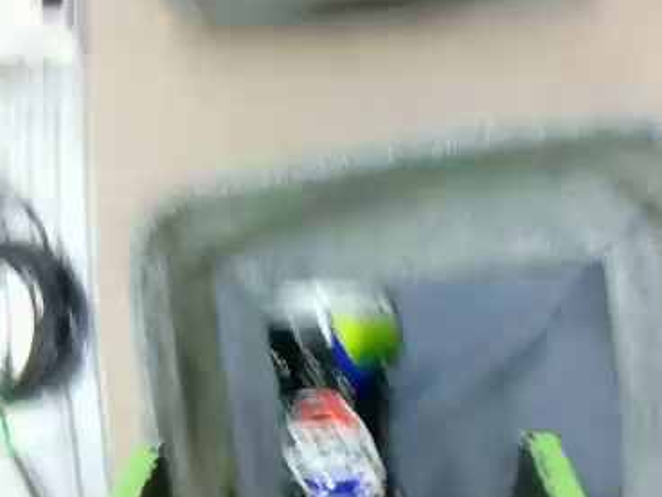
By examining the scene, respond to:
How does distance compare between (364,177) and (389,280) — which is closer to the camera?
(364,177)

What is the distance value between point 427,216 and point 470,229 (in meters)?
0.02

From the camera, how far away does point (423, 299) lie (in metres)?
0.30

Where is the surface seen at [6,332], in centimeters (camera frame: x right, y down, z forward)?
(-27.5, 6.9, 50.0)

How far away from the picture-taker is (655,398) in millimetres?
264

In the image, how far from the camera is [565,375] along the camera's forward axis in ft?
0.92

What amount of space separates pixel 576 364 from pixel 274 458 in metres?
0.15

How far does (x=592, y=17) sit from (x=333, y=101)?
140 mm

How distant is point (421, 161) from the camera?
0.23 meters

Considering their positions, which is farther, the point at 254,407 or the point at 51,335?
the point at 51,335

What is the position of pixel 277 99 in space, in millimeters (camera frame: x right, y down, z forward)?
(-27, -77, 330)

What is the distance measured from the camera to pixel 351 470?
0.837 feet

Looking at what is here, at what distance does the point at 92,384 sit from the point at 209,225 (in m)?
0.29

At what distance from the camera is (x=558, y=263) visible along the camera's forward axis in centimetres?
28.3

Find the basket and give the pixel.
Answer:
(421, 177)

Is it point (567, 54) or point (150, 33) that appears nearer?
point (567, 54)

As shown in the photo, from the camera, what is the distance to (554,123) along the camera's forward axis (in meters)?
0.21

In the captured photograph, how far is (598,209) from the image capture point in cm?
27.2
